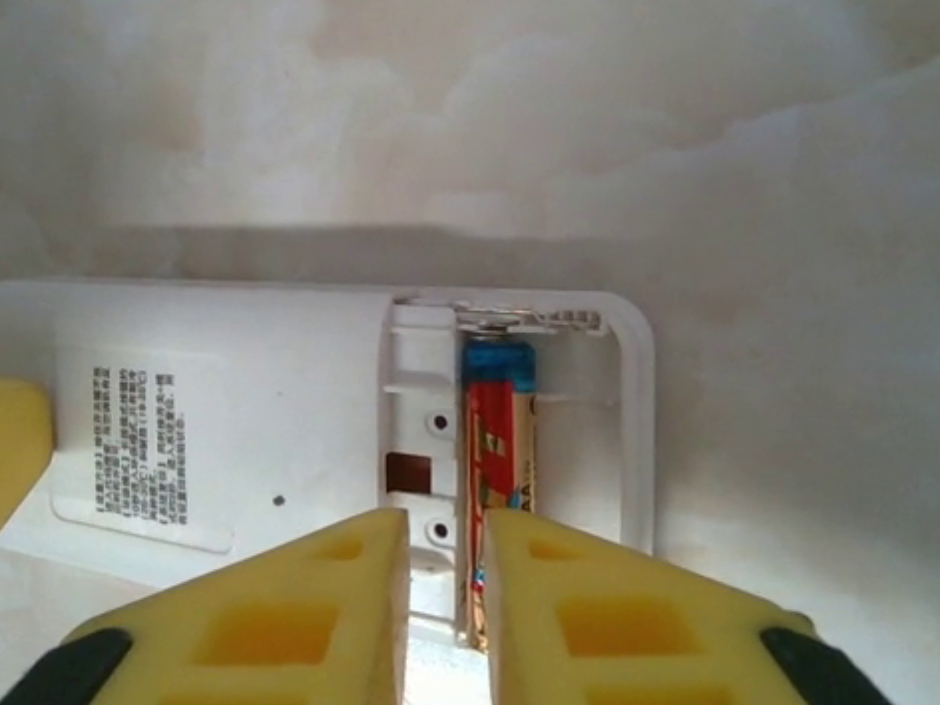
If x-coordinates increased from the right edge toward the left edge, would the battery near column 496, row 470 have a lower x-coordinate than the white remote near column 265, row 403?
Answer:
yes
To crop this photo so the battery near column 496, row 470 stays in but the white remote near column 265, row 403 is cut off, which side should I trim from, left or right?
Answer:
left
